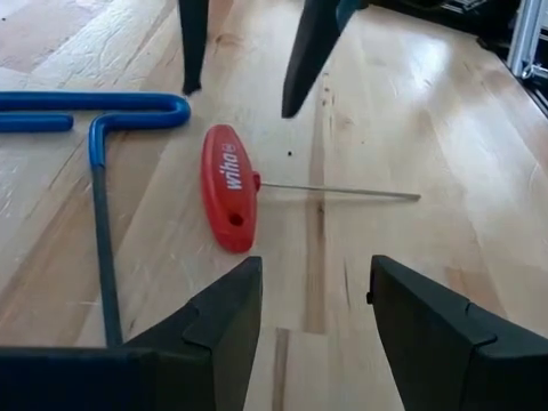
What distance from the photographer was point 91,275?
0.139 metres

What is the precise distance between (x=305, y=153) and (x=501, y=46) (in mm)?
380

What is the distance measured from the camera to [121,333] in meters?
0.127

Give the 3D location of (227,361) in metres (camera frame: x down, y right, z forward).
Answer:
(0.027, -0.008, 0.065)

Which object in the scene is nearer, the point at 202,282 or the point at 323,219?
the point at 202,282

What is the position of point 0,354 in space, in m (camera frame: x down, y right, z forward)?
(0.014, -0.026, 0.035)

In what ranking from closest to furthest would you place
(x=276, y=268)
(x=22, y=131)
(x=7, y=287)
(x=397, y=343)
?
(x=397, y=343), (x=7, y=287), (x=276, y=268), (x=22, y=131)

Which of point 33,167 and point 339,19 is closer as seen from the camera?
point 339,19

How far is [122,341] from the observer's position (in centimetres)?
12.5

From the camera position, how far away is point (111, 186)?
0.557 ft

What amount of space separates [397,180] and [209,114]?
0.120m

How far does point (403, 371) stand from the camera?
82mm

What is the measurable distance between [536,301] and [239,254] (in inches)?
5.90

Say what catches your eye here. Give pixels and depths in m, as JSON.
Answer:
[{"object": "red-handled screwdriver", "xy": [230, 202], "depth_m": 0.161}]

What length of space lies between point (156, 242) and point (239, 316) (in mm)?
94

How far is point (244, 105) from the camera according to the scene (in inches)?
9.44

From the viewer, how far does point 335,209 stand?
19.2 centimetres

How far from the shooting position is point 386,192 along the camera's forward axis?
8.34 inches
